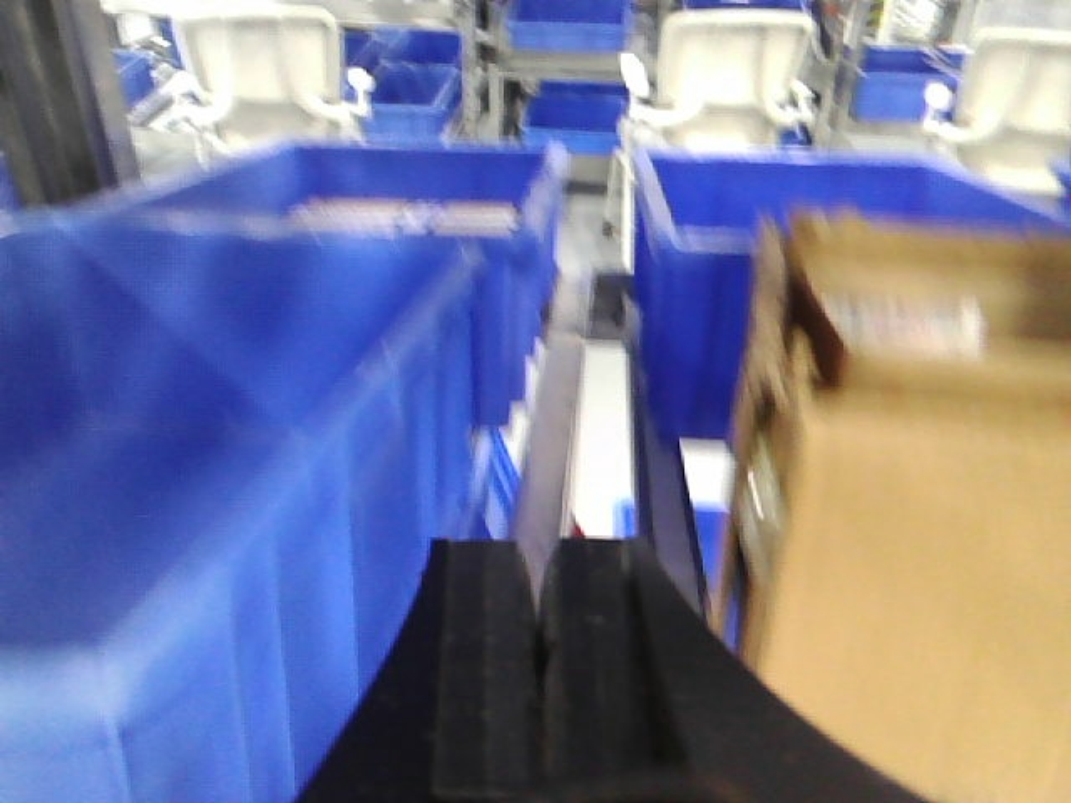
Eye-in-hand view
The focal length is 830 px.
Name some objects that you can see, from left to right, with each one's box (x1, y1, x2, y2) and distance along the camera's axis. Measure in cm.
- blue plastic bin: [0, 217, 482, 803]; 56.8 cm
- blue plastic bin: [84, 146, 567, 425]; 88.4 cm
- blue plastic bin: [634, 151, 1071, 438]; 91.0 cm
- cardboard box: [726, 216, 1071, 803]; 26.5 cm

